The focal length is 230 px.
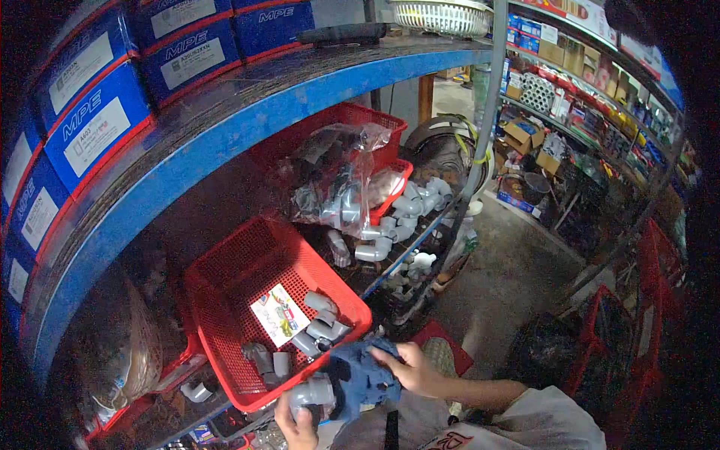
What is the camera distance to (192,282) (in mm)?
430

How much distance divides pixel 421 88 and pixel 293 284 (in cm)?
291.2

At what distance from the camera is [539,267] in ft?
4.497

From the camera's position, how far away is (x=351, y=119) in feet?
1.723

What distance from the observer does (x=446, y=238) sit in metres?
0.773

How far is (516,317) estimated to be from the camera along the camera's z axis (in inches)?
44.84

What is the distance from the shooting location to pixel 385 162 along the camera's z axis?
0.576 metres

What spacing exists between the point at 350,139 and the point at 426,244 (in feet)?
1.847

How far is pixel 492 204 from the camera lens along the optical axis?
69.54 inches

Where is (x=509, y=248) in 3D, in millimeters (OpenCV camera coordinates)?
(1260, 167, 1534)

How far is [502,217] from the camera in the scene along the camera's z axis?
5.573ft

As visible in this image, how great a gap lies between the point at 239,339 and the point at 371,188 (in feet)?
1.540

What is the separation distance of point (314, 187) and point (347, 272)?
0.216m

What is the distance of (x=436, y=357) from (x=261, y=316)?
0.520 metres

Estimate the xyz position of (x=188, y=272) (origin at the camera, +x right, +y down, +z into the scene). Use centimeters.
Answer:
(-38.4, 10.3, 43.0)

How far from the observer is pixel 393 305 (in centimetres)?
79.3

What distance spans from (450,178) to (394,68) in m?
0.528

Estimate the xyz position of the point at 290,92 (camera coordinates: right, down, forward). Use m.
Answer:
(-0.046, -0.099, 0.143)
